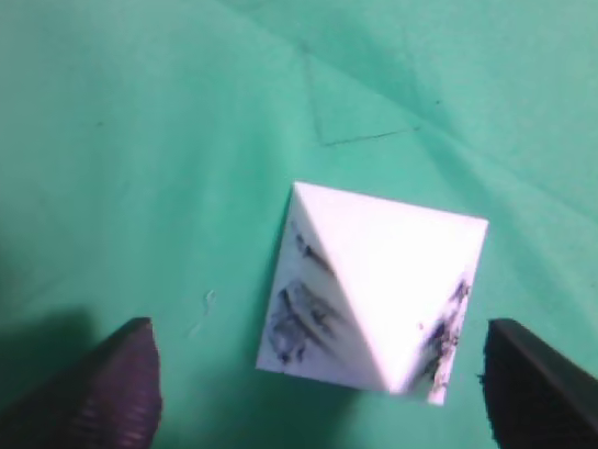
Question: Between the spot at pixel (507, 340) and the spot at pixel (227, 17), which is at greater depth?
Answer: Looks like the spot at pixel (227, 17).

Question: What depth would a depth sensor at the camera report for the spot at pixel (57, 229)? No need to be exact.
Answer: 18 centimetres.

Question: How far away from the viewer does the spot at pixel (70, 37) sit? No need to be exact.
Answer: Around 17 centimetres.

Question: What's the distance from my viewpoint to the spot at pixel (429, 447)? No need to be exact.
Answer: 19 centimetres, roughly.

Question: Work out how far the spot at pixel (227, 17) is from the spot at pixel (429, 447). No need to be exact.
Answer: Straight line: 16 centimetres.

Question: Would the spot at pixel (519, 222) be more than 9 centimetres from the camera in this shot? Answer yes or no.
Answer: Yes

Question: Please verify whether the lens is less than 8 centimetres from the spot at pixel (463, 37). Answer yes or no.
Answer: No

Question: For the log: distance between the spot at pixel (57, 229) and the spot at pixel (507, 340)? No need to be exact.
Answer: Around 14 centimetres.

